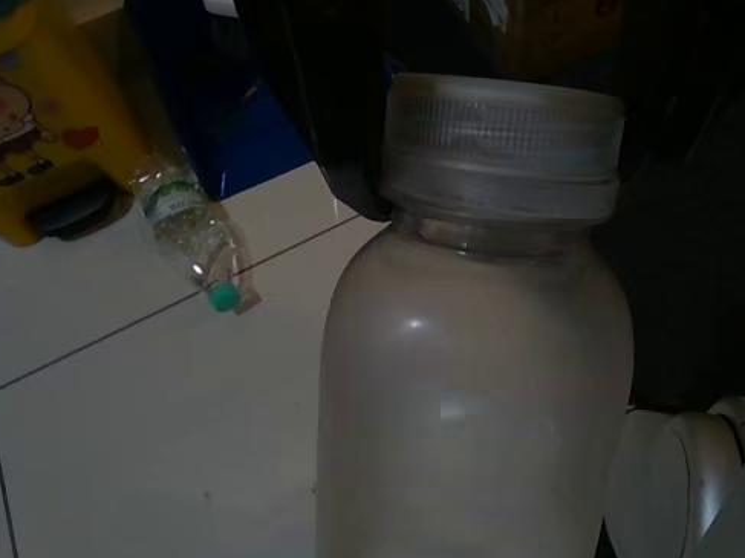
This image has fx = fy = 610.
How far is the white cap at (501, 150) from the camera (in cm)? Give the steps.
Actual span: about 3.1 cm
Edge pixels: (386, 140), (615, 161)
Span in pixels = sqrt((615 - 386)^2 + (161 - 140)^2) = 230 px
Distance = focal length * actual span / span in pixels = 610 * 3.1 / 230 = 8.2 cm
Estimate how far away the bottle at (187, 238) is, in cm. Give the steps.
Actual span: about 6.3 cm
Edge pixels: (162, 255), (218, 218)
Span in pixels = sqrt((218 - 162)^2 + (255 - 218)^2) = 67 px
Distance = focal length * actual span / span in pixels = 610 * 6.3 / 67 = 57.4 cm
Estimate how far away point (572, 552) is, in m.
0.116
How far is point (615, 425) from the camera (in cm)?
11.1
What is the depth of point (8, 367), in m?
0.570
